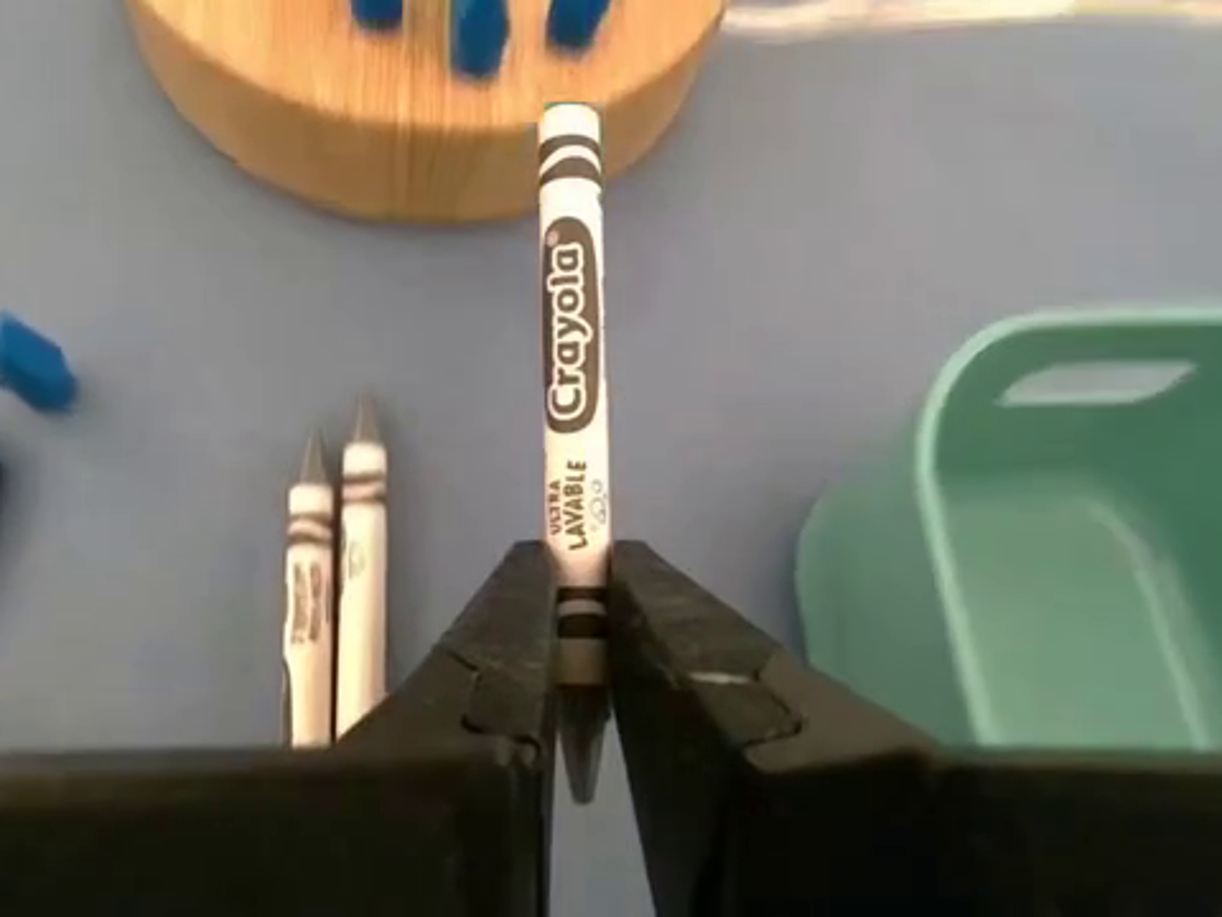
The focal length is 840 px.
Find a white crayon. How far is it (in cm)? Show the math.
Position in the image: (568, 128)
Opposite edges: (569, 105), (581, 686)
Size in the image = √((581 − 569)² + (686 − 105)²) = 581 px
True size ≈ 7.3 cm
Depth = focal length × true size ÷ size in the image = 840 × 7.3 ÷ 581 = 10.6 cm
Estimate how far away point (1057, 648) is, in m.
0.17
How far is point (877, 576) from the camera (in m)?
0.13
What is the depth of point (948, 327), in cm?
19.6
